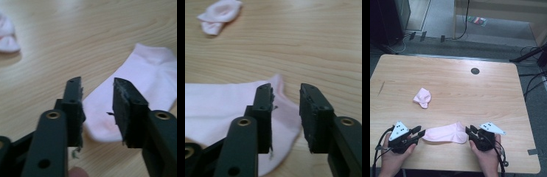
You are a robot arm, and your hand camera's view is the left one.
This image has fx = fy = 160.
> Find the distance between the spot at column 170, row 41 and the camera.
[a] 61 cm
[b] 29 cm
[b] 29 cm
> What's the camera depth reading for the sock at pixel column 102, row 122?
[a] 40 cm
[b] 15 cm
[c] 24 cm
[b] 15 cm
> Which has the lower depth value, the spot at column 99, row 29 or the spot at column 104, row 96?
[a] the spot at column 99, row 29
[b] the spot at column 104, row 96
[b] the spot at column 104, row 96
> How far is it from the sock at pixel column 102, row 122 over to the spot at column 30, row 23?
[a] 35 cm
[b] 11 cm
[c] 19 cm
[c] 19 cm
